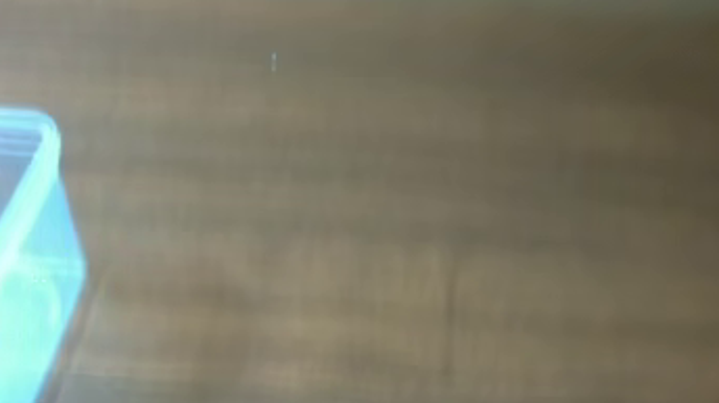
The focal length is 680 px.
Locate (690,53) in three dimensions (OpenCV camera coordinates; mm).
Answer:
(283, -127, 563)

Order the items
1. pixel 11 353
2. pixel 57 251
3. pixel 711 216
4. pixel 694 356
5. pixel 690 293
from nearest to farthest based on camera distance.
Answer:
pixel 11 353 → pixel 57 251 → pixel 694 356 → pixel 690 293 → pixel 711 216

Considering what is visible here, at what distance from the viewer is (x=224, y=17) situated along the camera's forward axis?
0.574 metres

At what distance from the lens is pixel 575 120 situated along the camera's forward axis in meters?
0.492

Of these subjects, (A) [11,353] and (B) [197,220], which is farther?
(B) [197,220]

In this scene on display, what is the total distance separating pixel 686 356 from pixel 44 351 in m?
0.329

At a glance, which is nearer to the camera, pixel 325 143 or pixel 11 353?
pixel 11 353

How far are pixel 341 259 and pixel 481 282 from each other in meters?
0.081

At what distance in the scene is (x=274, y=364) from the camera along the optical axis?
1.123 feet

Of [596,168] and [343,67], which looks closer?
[596,168]

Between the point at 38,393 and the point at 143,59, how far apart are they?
0.921ft

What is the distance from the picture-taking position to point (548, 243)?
40.5 centimetres

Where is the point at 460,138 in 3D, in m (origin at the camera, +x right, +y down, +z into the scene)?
(0.072, -0.044, 0.472)

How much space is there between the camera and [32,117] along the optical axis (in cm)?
31.8

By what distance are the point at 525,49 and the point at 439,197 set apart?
0.196 metres

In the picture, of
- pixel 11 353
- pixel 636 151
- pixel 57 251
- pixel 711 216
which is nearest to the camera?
pixel 11 353

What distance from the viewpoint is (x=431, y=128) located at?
1.574ft

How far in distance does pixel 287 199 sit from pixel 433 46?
0.208 m

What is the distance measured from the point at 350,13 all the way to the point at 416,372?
0.350 m

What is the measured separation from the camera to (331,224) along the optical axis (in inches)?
16.18

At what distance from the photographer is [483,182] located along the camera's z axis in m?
0.441

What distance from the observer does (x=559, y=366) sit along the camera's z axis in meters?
0.345

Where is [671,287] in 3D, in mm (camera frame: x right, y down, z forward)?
(182, 50, 383)
